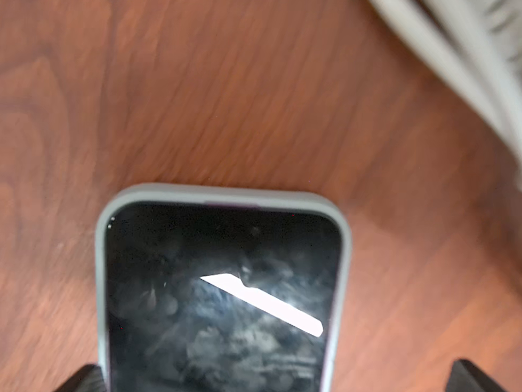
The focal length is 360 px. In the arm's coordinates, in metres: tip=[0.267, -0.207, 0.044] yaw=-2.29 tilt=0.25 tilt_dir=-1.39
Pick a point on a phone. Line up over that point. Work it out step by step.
Phone: at (222, 268)
Where the gripper would land: (271, 314)
Offset right in the image: about -0.015 m
Offset up in the image: about 0.016 m
Image right, in the arm's axes = (cos(yaw), sin(yaw)) = (cos(-2.29), sin(-2.29)) = (-0.659, -0.752)
Image up, in the arm's axes = (-sin(yaw), cos(yaw)) = (0.752, -0.659)
Move = offset right * image right + offset up * image up = -0.015 * (-0.659, -0.752) + 0.016 * (0.752, -0.659) = (0.022, 0.001) m
New position = tip + move = (0.267, -0.207) + (0.022, 0.001) = (0.289, -0.206) m
Distance to move = sqrt(0.022^2 + 0.001^2) = 0.022 m
Lined up before moving (within 0.02 m)? 0.022 >= 0.02, so no
